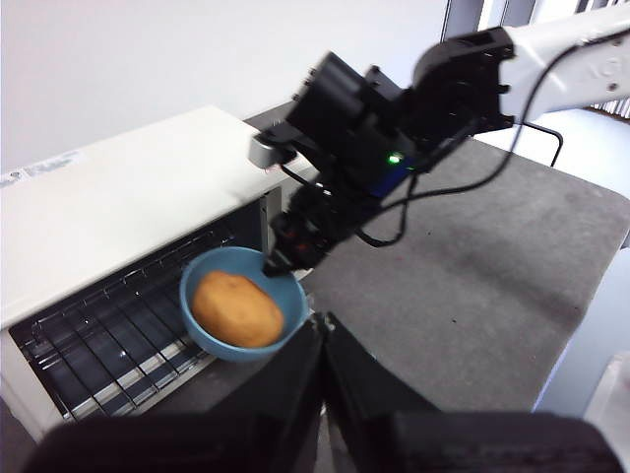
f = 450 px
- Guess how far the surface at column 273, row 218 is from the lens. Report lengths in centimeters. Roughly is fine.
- around 45 centimeters
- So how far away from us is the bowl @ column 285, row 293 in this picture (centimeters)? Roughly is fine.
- around 50 centimeters
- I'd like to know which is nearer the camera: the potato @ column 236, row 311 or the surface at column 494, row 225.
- the potato @ column 236, row 311
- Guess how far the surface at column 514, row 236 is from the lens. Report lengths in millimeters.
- around 757 millimeters
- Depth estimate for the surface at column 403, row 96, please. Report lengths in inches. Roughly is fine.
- around 14 inches
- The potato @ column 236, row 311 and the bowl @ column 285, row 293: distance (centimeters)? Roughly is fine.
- around 7 centimeters
